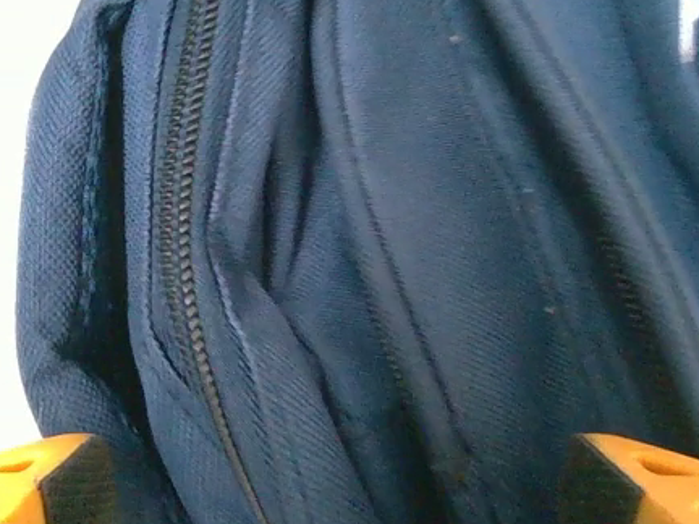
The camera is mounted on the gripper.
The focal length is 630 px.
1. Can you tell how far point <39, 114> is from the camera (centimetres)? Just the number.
9.0
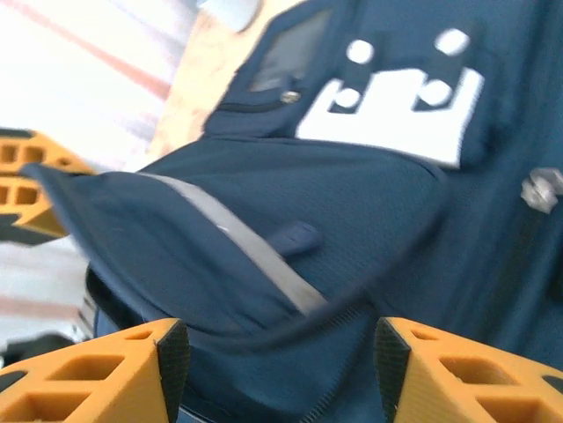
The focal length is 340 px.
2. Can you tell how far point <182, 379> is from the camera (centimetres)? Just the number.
9.2
